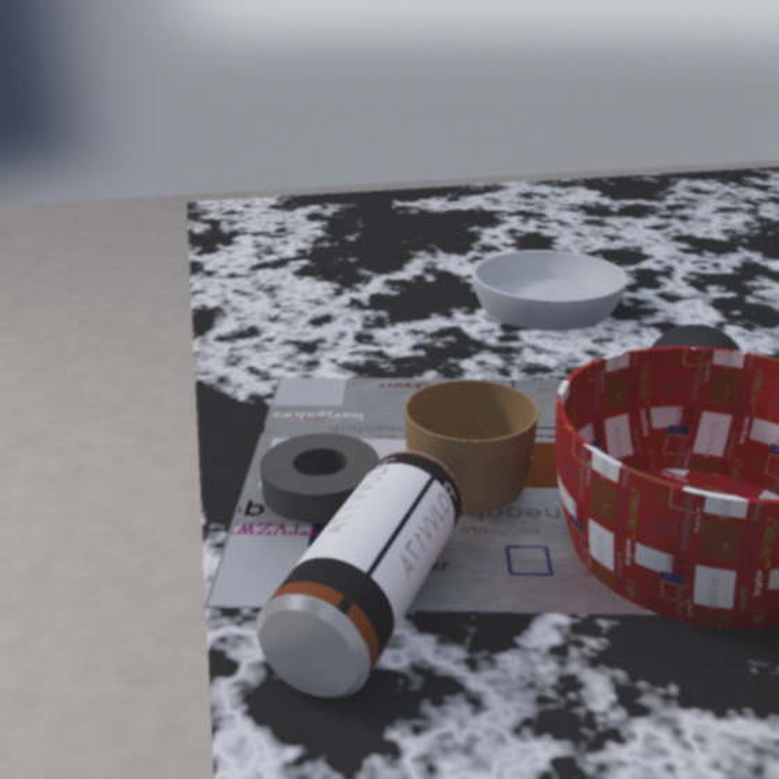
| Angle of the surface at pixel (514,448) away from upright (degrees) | 2° |
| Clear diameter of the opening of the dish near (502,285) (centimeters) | 12.7 cm |
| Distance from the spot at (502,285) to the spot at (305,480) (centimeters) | 38.9 cm |
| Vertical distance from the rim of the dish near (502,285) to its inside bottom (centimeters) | 2.5 cm |
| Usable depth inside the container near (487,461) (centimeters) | 4.7 cm |
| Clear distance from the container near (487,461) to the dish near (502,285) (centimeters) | 20.1 cm |
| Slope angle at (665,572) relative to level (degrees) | 78° |
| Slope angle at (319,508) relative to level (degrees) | 90° |
